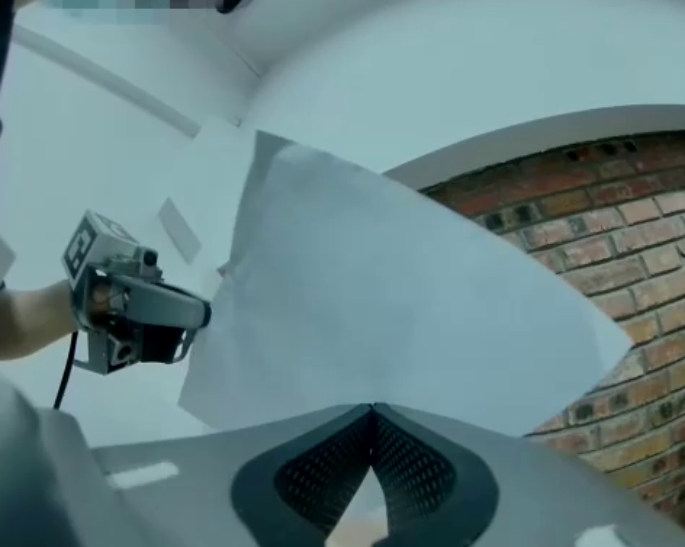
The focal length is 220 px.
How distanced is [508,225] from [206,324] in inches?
21.09

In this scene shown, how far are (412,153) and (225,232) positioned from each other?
66.6cm

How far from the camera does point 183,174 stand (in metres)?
0.736

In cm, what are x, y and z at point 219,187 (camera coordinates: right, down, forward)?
(-50.5, -35.4, 84.5)

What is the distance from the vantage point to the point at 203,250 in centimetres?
73.0

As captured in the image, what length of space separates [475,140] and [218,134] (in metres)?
1.095

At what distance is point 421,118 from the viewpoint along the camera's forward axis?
408 millimetres

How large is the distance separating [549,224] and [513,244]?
9.4cm

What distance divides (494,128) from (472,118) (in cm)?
5.3

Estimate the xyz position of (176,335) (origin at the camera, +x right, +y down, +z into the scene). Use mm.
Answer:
(-157, 54, 179)

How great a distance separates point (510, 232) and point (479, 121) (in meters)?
0.234

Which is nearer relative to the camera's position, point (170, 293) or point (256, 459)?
point (256, 459)

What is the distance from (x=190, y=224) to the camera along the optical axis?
0.713 metres

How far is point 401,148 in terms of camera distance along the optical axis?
0.413 meters

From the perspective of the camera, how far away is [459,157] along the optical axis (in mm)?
380

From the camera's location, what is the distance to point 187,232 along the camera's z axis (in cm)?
72.0

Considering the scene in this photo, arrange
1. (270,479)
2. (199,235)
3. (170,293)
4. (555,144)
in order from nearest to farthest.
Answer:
1. (270,479)
2. (170,293)
3. (555,144)
4. (199,235)

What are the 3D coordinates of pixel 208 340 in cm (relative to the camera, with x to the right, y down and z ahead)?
(-12.6, 5.9, 18.6)

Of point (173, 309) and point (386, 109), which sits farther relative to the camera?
point (386, 109)

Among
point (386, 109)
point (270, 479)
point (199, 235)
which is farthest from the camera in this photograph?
point (199, 235)

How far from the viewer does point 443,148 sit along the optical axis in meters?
0.362

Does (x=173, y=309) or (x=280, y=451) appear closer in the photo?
(x=280, y=451)

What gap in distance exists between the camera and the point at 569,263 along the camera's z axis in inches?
11.58
